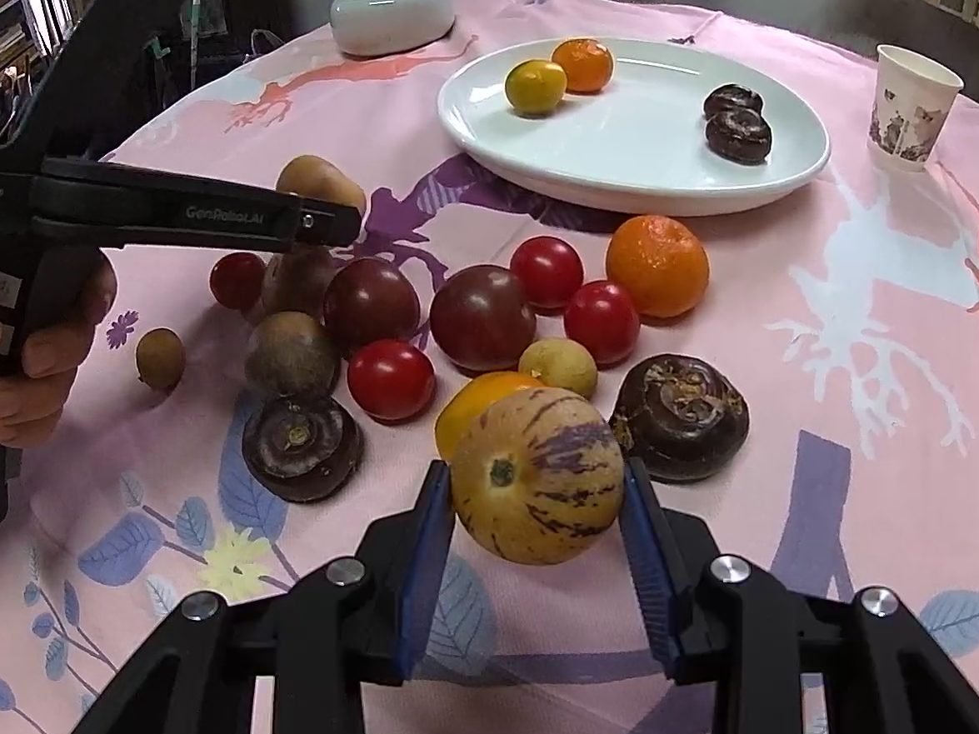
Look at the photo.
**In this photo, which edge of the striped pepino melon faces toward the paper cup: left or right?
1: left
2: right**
2: right

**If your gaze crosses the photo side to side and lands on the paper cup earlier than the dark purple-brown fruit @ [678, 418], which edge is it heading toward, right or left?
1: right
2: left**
2: left

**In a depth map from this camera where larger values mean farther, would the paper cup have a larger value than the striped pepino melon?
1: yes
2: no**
1: yes

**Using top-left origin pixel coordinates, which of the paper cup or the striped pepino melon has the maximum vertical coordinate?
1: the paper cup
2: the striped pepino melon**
2: the striped pepino melon

